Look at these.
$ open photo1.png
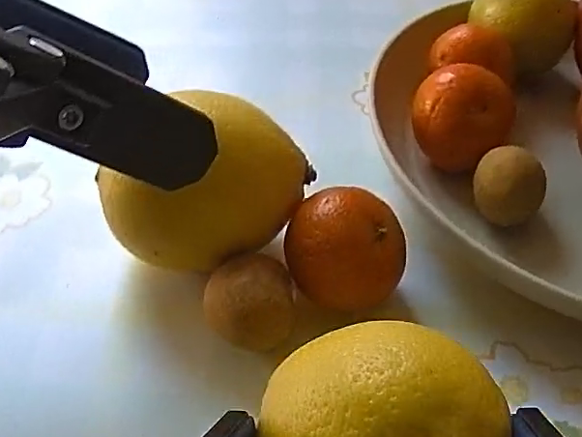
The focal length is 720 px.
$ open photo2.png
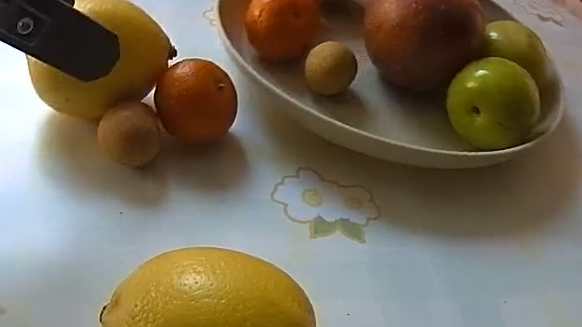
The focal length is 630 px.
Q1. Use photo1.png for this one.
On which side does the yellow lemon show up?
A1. Right.

